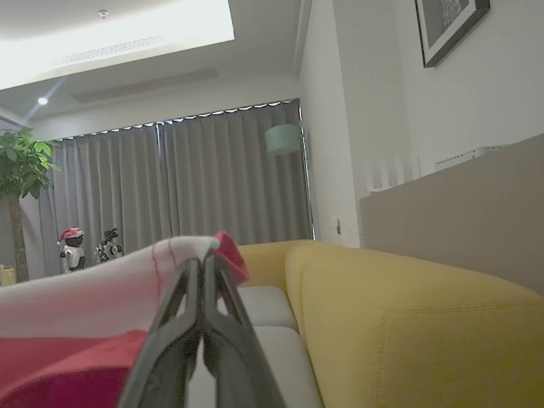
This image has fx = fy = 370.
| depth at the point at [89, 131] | 154.8 inches |
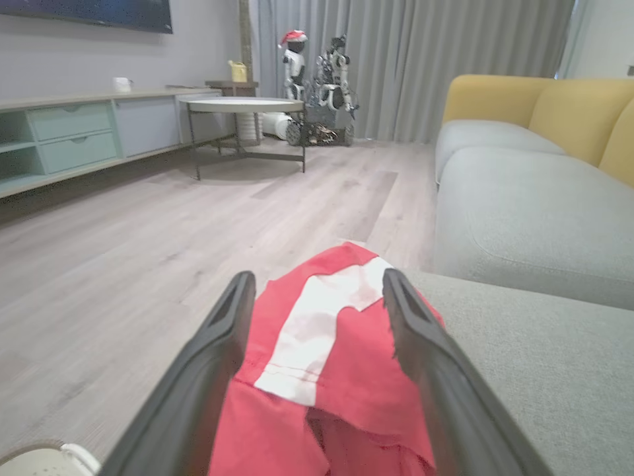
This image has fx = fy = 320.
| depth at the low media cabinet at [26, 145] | 55.3 inches |
